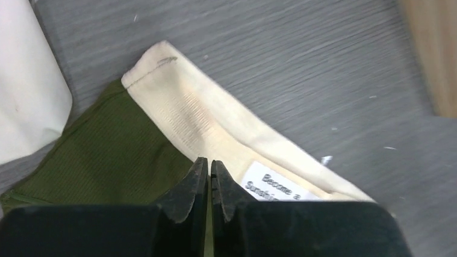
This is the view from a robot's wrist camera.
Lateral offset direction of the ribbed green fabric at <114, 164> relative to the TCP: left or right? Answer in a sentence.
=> To bring the tool in line with the ribbed green fabric at <114, 164>, nudge it left.
